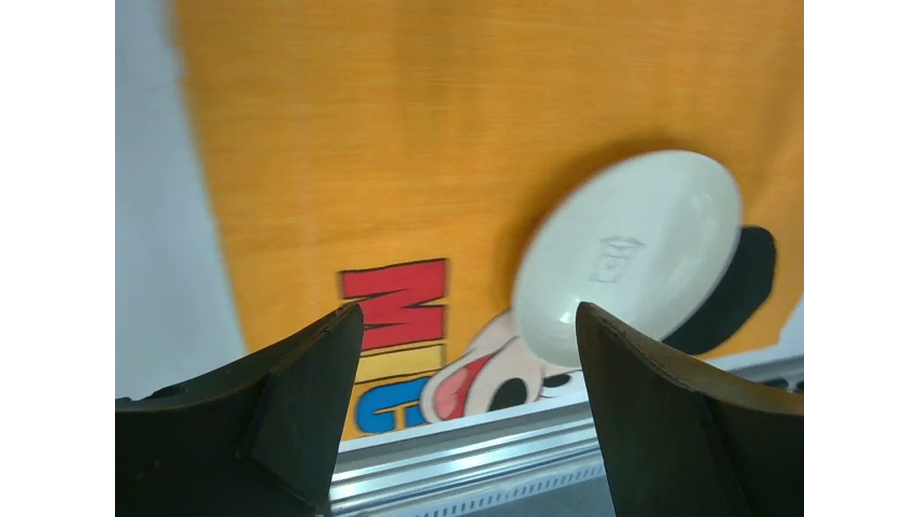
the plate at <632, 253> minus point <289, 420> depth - 10.0 inches
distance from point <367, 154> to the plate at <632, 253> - 8.9 inches
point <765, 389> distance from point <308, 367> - 3.7 inches
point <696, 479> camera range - 2.8 inches
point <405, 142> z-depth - 9.5 inches
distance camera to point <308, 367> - 3.9 inches
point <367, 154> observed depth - 9.4 inches
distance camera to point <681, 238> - 13.8 inches
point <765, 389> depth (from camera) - 2.9 inches
